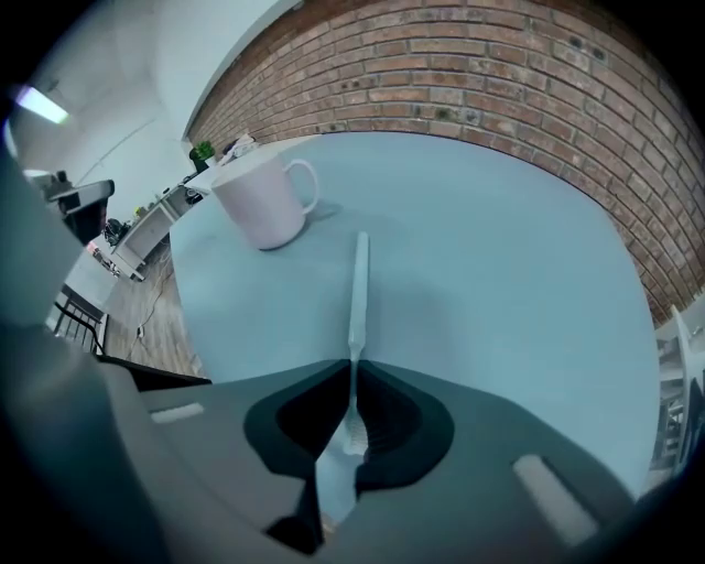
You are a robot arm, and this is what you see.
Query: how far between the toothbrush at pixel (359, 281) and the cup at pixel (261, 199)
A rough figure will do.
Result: 12 cm
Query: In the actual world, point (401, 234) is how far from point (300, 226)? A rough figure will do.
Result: 11 cm
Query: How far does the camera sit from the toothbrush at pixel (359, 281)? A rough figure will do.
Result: 13 cm
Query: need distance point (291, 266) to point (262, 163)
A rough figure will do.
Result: 10 cm
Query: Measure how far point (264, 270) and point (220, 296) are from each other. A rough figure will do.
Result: 6 cm
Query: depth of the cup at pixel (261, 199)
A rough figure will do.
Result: 14 cm
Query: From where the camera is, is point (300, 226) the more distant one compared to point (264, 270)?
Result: Yes
